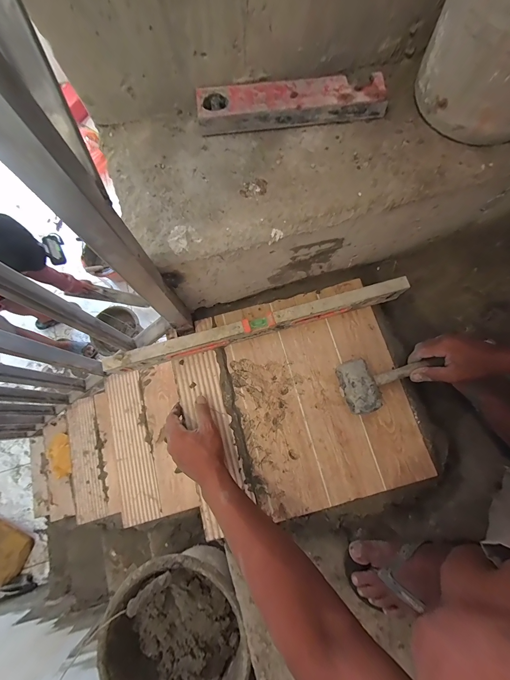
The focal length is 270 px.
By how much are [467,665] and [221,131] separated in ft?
1.957

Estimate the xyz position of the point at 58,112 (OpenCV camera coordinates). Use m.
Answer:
(-0.165, -0.191, 0.230)

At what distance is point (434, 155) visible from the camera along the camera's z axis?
15.90 inches

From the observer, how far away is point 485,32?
11.51 inches

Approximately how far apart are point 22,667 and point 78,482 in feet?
1.689

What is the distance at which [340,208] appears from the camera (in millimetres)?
393

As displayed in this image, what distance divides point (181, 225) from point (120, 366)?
275mm

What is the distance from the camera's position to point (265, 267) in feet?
1.584

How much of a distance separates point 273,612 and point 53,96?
0.541 meters

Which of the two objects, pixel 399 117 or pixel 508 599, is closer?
pixel 508 599

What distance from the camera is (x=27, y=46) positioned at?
210 mm

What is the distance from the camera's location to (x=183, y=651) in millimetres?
542

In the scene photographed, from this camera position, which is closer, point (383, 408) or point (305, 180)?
point (305, 180)

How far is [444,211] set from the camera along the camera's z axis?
0.469 meters

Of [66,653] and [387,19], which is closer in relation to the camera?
[387,19]

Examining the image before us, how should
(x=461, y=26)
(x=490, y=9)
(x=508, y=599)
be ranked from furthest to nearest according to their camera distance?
(x=461, y=26)
(x=490, y=9)
(x=508, y=599)

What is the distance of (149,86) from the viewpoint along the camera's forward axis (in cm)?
39.4

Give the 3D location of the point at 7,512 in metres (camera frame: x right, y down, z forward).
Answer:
(-1.371, 0.957, 1.515)

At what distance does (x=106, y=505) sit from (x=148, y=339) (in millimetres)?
702

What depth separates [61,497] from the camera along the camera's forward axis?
3.652 feet

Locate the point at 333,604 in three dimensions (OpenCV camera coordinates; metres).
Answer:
(0.090, 0.302, 0.313)

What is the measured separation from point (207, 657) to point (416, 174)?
931mm

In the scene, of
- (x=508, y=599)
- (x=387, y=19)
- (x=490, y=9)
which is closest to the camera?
(x=508, y=599)
